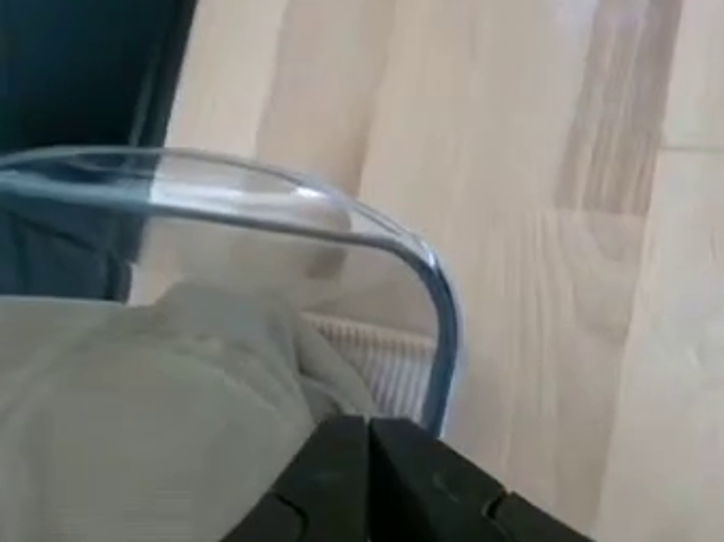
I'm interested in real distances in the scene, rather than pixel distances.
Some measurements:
What's the length of the vector from the point at (631, 449) to the point at (534, 75)?
Around 4.8 inches

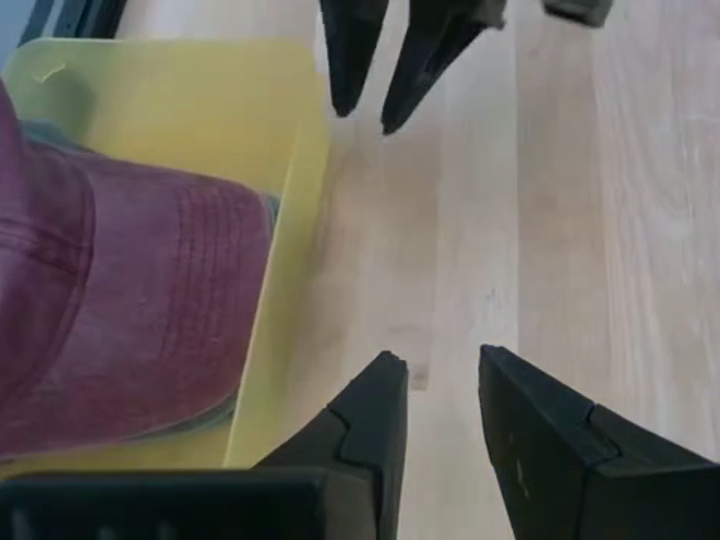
What's the length of the vector from the maroon hat at (60, 302) to the bin at (285, 225)?
Around 4.2 inches

